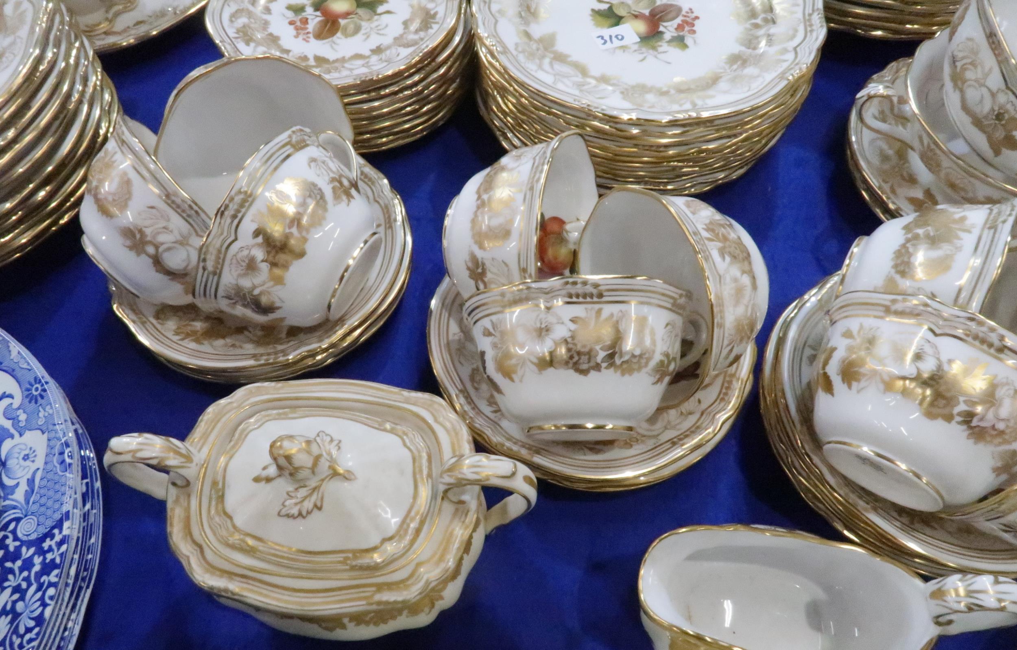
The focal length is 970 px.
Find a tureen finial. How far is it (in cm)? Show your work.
Location: (303, 470)
Edge pixels: (282, 516), (322, 431)
Apparent span = √((322 − 282)² + (516 − 431)²) = 94 px
Real span ≈ 3.7 cm
Depth = focal length × real span ÷ apparent span = 970 × 3.7 ÷ 94 = 38.2 cm
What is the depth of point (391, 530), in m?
0.38
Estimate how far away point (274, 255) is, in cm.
44.7
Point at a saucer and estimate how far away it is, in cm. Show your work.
Location: (586, 458)
Edge pixels: (436, 376), (714, 446)
Apparent span = √((714 − 436)² + (446 − 376)²) = 287 px
Real span ≈ 13.6 cm
Depth = focal length × real span ÷ apparent span = 970 × 13.6 ÷ 287 = 46.0 cm
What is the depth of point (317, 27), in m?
0.58
